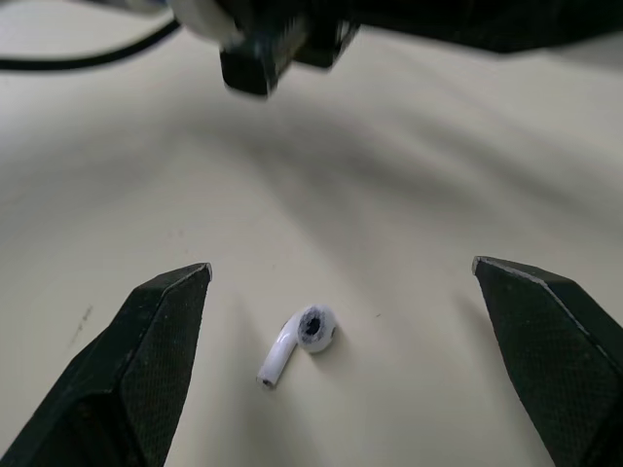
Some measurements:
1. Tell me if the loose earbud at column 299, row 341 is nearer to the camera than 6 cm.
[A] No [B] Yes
A
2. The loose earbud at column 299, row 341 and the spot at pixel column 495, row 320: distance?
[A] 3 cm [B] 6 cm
B
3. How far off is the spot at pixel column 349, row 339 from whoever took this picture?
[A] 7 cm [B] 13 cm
B
